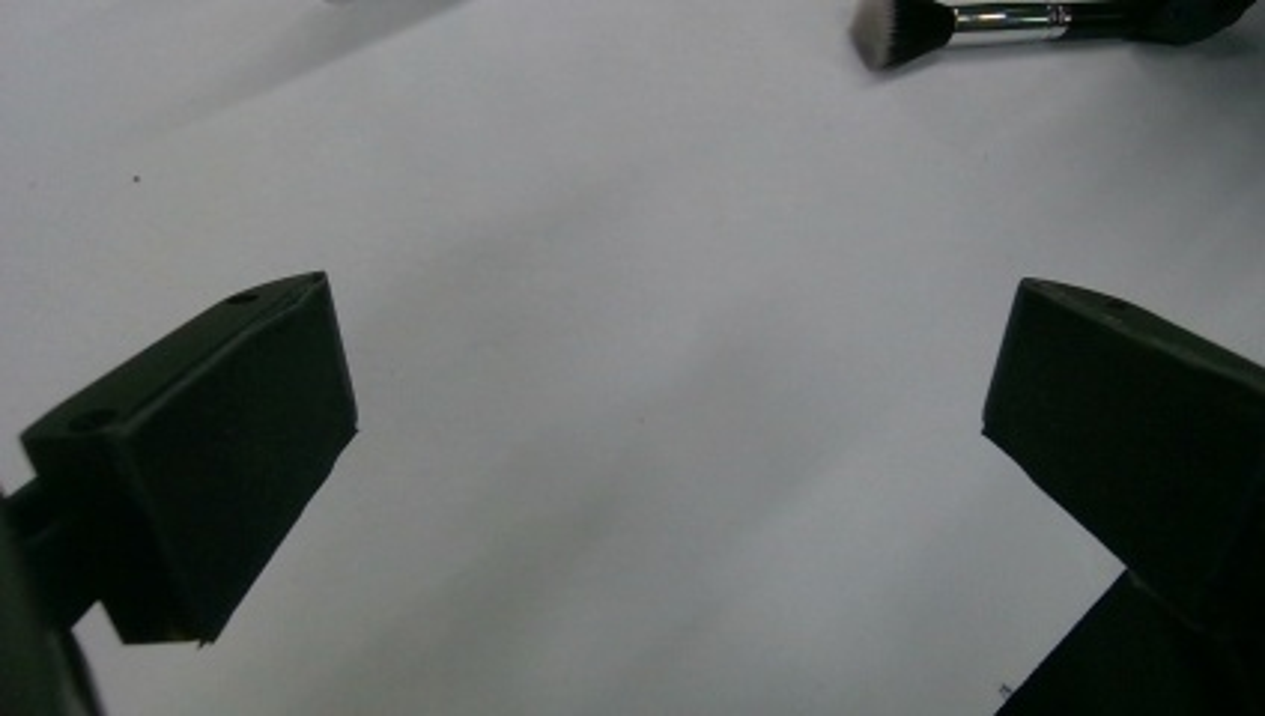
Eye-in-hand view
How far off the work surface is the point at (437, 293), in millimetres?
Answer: 0 mm.
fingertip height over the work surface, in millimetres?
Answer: 65 mm.
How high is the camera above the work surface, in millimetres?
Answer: 160 mm.
